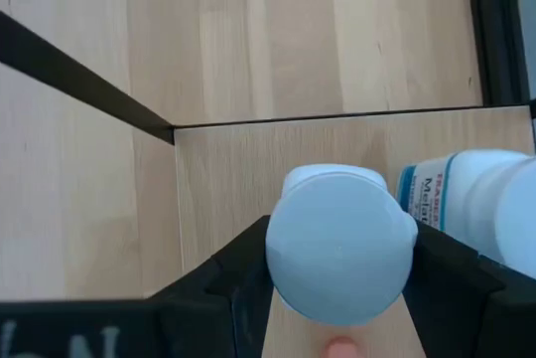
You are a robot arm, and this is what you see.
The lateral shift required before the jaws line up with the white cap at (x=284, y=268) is 1.5 centimeters left.
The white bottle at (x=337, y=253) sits 2.7 centimeters from the gripper's fingertips.
